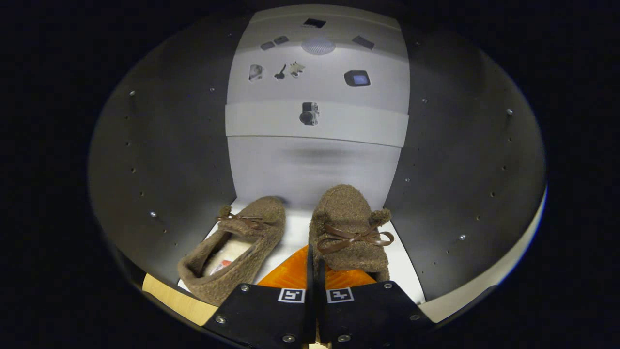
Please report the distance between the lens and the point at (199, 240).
Maybe 18.9 centimeters.

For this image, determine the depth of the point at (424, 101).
Roughly 17.4 centimeters from the viewpoint.

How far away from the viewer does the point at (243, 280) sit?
I'd say 11.7 centimeters.

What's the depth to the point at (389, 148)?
26.5 centimeters from the camera.

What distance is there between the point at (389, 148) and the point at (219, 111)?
Straight line: 31.9 centimeters.

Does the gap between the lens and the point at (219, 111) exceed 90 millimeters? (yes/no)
Yes

